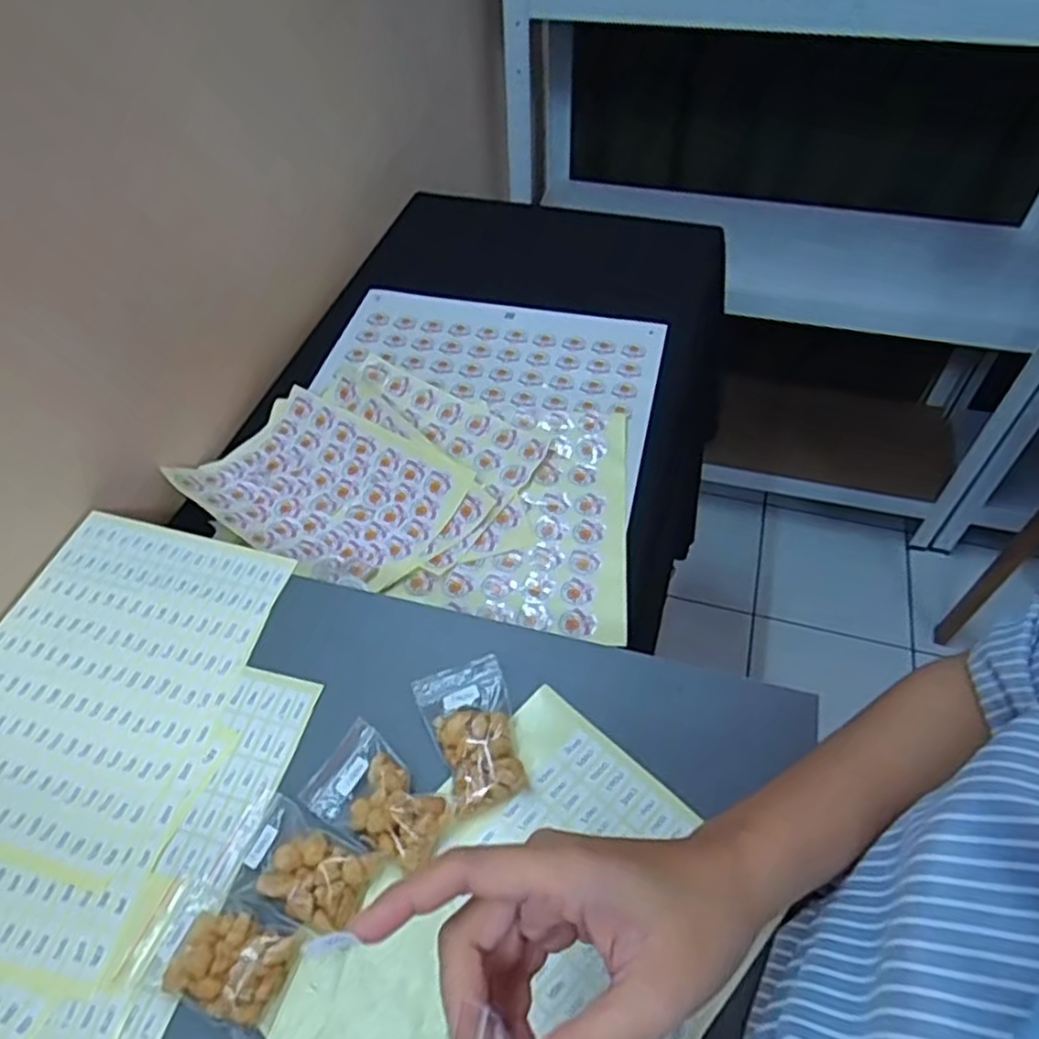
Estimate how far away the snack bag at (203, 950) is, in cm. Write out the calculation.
Endpoints: (149, 920), (287, 982)
True span: about 7.0 cm
Span in the image = sqrt((287 - 149)^2 + (982 - 920)^2) = 151 px
Focal length: about 720 px
Distance from the camera = focal length * true span / span in the image = 720 * 7.0 / 151 = 33.4 cm
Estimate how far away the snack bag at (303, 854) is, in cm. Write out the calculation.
Endpoints: (246, 847), (361, 906)
True span: about 6.4 cm
Span in the image = sqrt((361 - 246)^2 + (906 - 847)^2) = 129 px
Distance from the camera = focal length * true span / span in the image = 720 * 6.4 / 129 = 35.7 cm
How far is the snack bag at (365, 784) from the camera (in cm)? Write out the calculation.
Endpoints: (328, 759), (437, 844)
True span: about 7.1 cm
Span in the image = sqrt((437 - 328)^2 + (844 - 759)^2) = 138 px
Distance from the camera = focal length * true span / span in the image = 720 * 7.1 / 138 = 37.0 cm
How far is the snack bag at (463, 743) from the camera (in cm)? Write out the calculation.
Endpoints: (451, 668), (498, 802)
True span: about 7.8 cm
Span in the image = sqrt((498 - 451)^2 + (802 - 668)^2) = 142 px
Distance from the camera = focal length * true span / span in the image = 720 * 7.8 / 142 = 39.5 cm
